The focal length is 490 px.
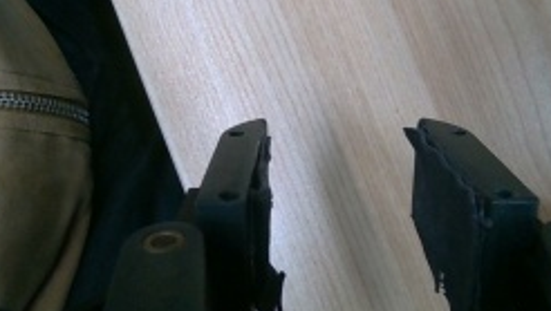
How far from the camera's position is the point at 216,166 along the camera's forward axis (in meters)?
0.09

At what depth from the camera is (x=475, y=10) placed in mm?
139

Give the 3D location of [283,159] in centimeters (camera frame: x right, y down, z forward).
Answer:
(0.3, 0.1, 15.2)

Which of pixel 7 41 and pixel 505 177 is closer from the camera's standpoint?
pixel 505 177

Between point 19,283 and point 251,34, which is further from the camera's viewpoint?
point 19,283

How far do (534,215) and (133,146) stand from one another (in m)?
0.20

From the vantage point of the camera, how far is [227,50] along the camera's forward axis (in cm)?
15.4

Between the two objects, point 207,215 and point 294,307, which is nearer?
point 207,215

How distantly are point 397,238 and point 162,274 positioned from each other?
0.10m

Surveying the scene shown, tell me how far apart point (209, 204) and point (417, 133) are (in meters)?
0.04

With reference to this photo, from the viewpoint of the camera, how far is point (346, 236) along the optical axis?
5.90 inches

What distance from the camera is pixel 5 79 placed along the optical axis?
0.20 meters

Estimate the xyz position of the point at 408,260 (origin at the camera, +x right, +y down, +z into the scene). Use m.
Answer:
(0.040, 0.031, 0.146)

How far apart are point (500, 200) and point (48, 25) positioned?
0.23m

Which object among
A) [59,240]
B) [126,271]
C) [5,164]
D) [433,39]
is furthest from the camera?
[59,240]

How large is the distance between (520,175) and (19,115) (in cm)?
18.7

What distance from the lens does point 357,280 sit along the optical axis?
0.15 metres

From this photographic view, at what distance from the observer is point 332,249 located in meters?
0.15

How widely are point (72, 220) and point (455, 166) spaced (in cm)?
19.7

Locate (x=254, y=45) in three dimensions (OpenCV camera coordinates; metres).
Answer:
(-0.007, -0.035, 0.152)

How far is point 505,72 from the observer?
138mm

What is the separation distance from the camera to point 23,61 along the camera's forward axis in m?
0.21

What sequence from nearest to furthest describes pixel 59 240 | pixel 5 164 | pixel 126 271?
pixel 126 271
pixel 5 164
pixel 59 240
